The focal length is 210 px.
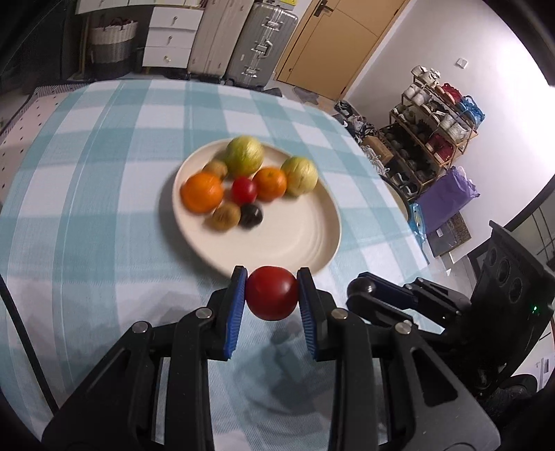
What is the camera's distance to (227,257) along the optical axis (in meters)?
0.224

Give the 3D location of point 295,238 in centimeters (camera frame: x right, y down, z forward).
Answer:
(2.9, 2.7, 27.2)

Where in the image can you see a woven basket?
(111, 38)

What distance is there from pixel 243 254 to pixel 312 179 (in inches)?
5.41

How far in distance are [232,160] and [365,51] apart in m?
2.740

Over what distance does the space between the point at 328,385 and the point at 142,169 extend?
0.349 metres

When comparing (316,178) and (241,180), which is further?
(316,178)

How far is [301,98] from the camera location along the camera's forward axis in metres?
1.991

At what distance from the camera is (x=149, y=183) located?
234mm

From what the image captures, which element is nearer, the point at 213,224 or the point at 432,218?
the point at 213,224

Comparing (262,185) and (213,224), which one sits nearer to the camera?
(213,224)

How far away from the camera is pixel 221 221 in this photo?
0.736 ft

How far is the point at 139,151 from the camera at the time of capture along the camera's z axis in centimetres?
25.2

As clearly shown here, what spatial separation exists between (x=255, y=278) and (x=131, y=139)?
291 mm

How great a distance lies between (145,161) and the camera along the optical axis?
24.7 centimetres

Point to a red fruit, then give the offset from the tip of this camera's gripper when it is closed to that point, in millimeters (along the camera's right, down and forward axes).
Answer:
(272,293), offset (1, 6, -20)

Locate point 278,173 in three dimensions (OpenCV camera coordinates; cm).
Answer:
(0.8, -5.6, 27.0)

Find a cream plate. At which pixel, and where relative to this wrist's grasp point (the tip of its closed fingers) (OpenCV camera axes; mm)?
[298,239], offset (35, -6, 143)

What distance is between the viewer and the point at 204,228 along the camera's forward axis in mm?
231

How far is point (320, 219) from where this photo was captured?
11.90 inches

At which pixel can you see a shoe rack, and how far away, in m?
[427, 139], 1.372 m
